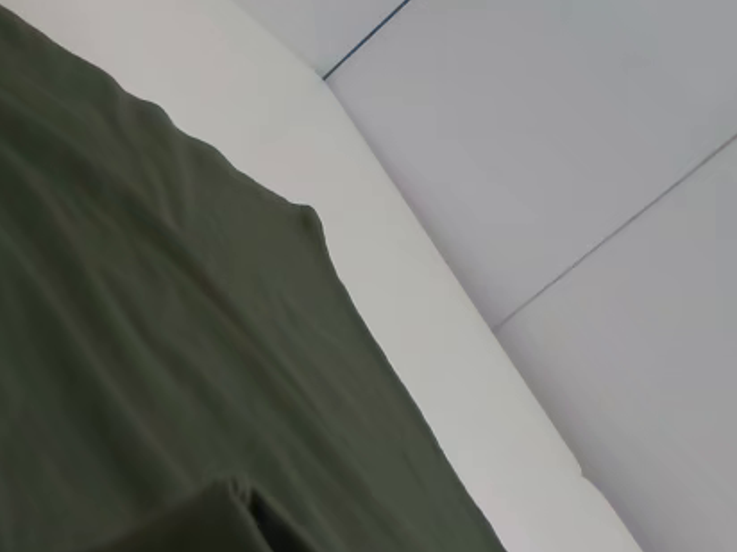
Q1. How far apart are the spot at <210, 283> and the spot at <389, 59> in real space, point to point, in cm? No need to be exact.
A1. 79 centimeters

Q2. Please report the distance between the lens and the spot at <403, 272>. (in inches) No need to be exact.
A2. 36 inches

